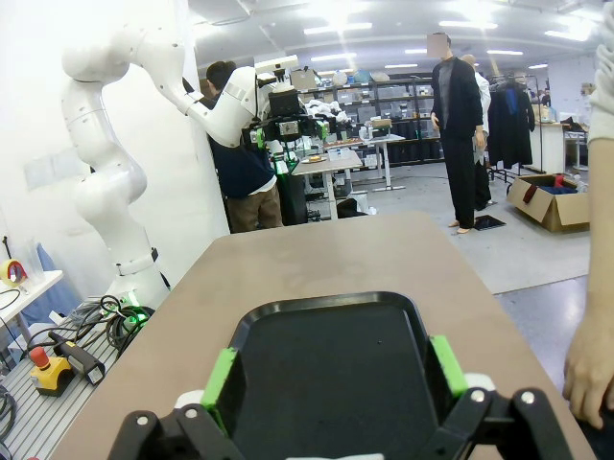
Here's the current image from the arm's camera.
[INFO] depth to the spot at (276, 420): 13 in
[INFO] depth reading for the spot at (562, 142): 144 in
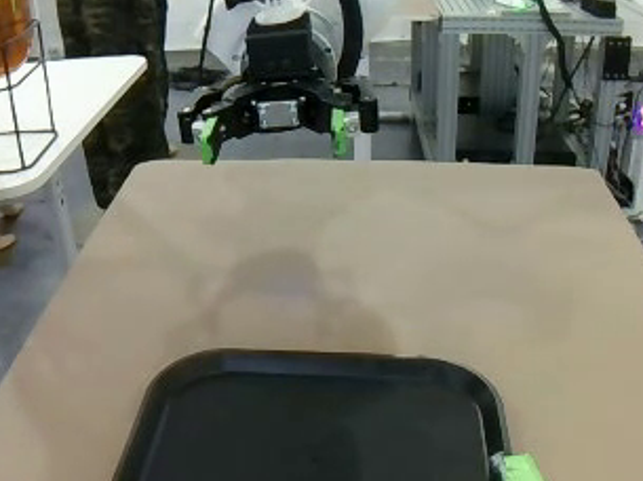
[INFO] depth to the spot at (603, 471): 20 in
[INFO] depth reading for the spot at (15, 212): 102 in
